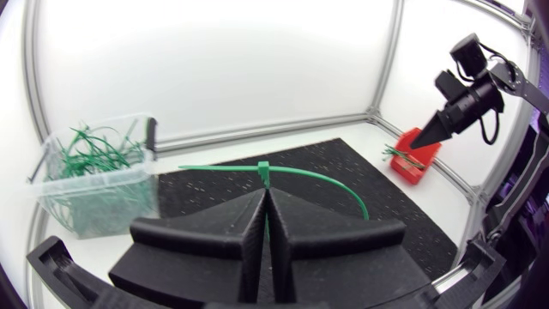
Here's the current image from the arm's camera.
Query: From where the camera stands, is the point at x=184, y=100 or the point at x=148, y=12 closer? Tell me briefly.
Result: Should be the point at x=148, y=12.
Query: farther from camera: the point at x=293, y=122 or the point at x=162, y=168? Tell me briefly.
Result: That's the point at x=293, y=122.
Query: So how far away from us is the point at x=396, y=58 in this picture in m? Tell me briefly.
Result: Roughly 0.725 meters.
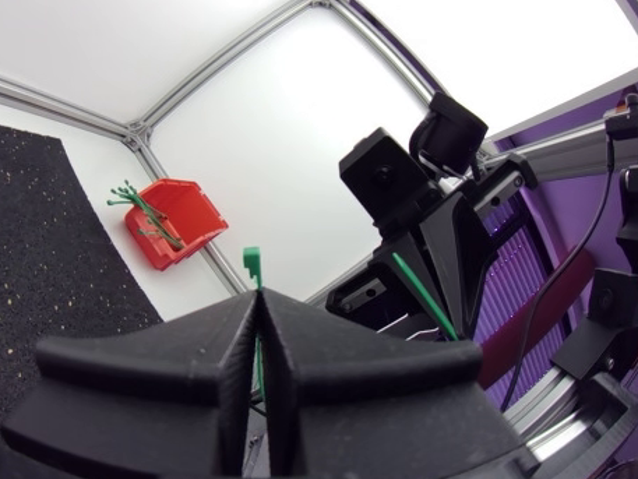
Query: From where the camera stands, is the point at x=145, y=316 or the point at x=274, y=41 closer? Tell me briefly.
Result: Should be the point at x=145, y=316.
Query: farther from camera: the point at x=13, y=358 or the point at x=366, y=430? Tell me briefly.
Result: That's the point at x=13, y=358.
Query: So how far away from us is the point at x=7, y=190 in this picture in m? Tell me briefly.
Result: Roughly 0.266 meters.
